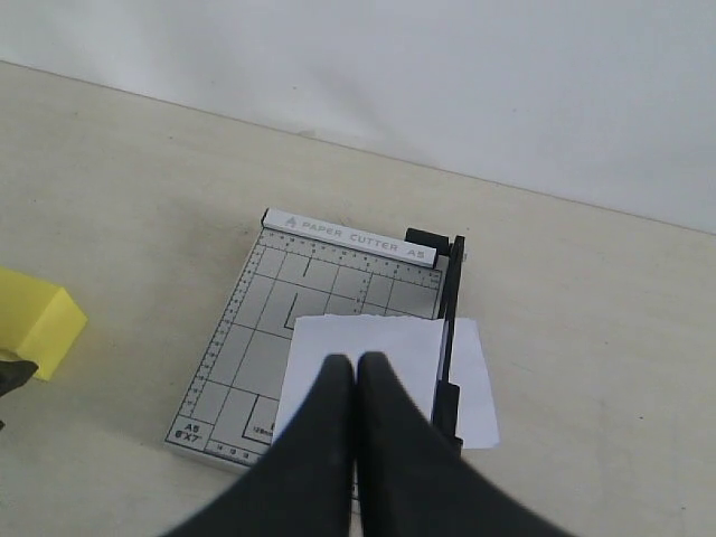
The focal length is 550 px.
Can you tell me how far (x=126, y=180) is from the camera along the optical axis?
1.954 feet

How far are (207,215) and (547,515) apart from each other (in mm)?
406

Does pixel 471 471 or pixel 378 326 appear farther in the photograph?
pixel 378 326

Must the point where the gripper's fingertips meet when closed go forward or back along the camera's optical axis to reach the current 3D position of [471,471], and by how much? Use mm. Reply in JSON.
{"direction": "back", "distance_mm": 46}

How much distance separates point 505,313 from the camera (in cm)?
51.5

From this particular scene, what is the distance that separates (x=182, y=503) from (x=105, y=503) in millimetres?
57

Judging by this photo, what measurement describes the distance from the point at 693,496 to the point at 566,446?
9.7cm

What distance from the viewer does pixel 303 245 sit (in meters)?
0.509

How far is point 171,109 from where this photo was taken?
2.168 ft

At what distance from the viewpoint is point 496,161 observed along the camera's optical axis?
0.585 meters

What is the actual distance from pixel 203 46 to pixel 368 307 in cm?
32.9

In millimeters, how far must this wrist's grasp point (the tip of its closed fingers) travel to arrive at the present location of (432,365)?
339

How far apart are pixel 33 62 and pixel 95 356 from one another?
0.418 m

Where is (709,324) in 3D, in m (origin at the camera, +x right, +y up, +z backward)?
(0.329, -0.081, -0.513)

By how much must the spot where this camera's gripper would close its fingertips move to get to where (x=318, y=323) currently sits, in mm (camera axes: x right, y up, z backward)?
(-29, -38, -344)

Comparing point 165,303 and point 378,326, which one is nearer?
point 378,326

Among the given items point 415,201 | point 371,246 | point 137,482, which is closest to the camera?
point 137,482

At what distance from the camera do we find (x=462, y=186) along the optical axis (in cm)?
60.3

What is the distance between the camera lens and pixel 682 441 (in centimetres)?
45.3

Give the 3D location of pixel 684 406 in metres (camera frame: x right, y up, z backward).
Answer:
(0.279, -0.142, -0.469)

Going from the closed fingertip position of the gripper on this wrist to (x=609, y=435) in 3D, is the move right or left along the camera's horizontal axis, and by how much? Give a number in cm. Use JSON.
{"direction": "right", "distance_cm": 20.9}

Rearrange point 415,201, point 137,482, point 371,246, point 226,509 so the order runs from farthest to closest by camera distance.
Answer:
point 415,201
point 371,246
point 137,482
point 226,509

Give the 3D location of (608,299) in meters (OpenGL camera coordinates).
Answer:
(0.242, -0.059, -0.527)

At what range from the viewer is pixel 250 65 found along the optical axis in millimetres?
583

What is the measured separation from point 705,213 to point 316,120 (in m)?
0.410

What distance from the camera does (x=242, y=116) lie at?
652 mm

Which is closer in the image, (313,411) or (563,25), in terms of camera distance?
(313,411)
